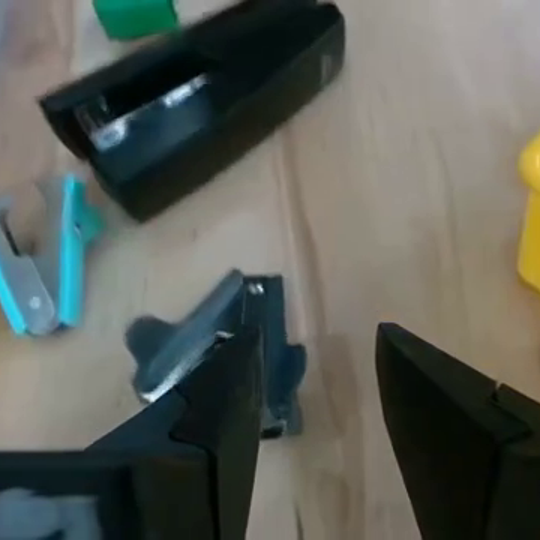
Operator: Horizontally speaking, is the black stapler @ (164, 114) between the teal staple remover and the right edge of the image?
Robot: yes
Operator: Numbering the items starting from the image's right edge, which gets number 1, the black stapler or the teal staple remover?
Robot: the black stapler
